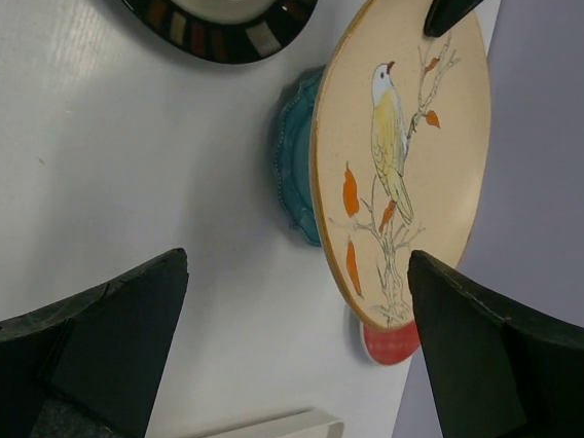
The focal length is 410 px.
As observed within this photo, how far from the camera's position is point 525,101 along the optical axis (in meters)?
0.61

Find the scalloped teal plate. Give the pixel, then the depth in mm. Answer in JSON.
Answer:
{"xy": [297, 174], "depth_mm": 429}

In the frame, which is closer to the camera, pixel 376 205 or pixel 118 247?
pixel 376 205

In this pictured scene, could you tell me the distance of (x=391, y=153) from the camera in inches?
9.10

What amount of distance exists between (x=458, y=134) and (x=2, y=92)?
0.31 metres

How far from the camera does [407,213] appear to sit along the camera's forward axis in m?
0.25

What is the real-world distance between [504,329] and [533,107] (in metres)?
0.65

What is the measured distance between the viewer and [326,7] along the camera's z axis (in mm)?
417

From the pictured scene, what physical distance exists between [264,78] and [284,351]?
30.8cm

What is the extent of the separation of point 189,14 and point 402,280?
0.26m

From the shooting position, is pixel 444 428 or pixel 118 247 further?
pixel 118 247

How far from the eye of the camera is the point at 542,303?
1.794ft

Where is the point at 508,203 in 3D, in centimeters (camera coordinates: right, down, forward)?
(33.8, -2.5, 61.3)

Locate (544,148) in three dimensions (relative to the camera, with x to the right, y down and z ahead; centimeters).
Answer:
(38.0, -10.6, 58.5)

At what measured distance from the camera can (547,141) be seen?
1.910 ft

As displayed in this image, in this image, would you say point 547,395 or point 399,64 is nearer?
point 547,395

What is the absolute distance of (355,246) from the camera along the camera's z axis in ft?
0.69

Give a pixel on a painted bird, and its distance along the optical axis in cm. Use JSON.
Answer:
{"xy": [388, 133], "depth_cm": 22.5}

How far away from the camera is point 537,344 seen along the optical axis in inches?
2.49
